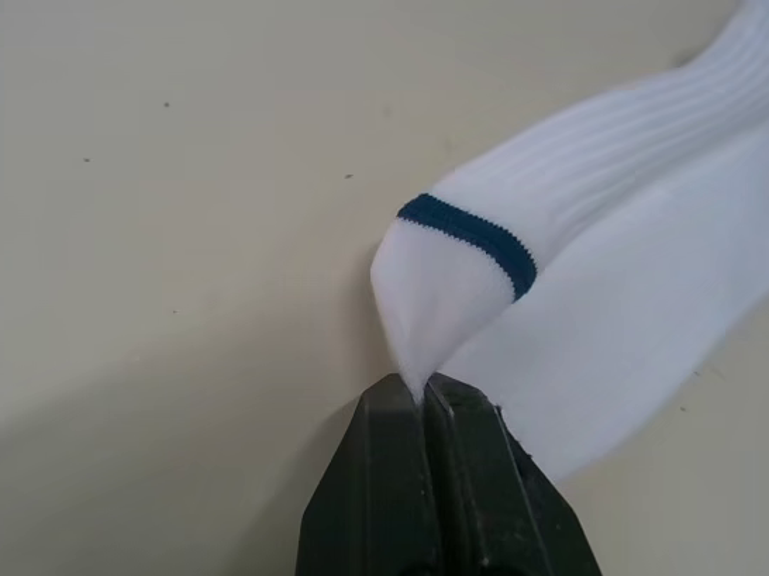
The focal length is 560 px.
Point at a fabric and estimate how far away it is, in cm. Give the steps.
Position in the image: (657, 203)
Endpoints: (562, 113), (704, 356)
Apparent size = sqrt((704 - 562)^2 + (356 - 113)^2) = 281 px
Actual size ≈ 6.5 cm
Distance from the camera = focal length * actual size / apparent size = 560 * 6.5 / 281 = 13.0 cm
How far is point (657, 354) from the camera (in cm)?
11.4
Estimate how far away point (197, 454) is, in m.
0.092
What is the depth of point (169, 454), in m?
0.091
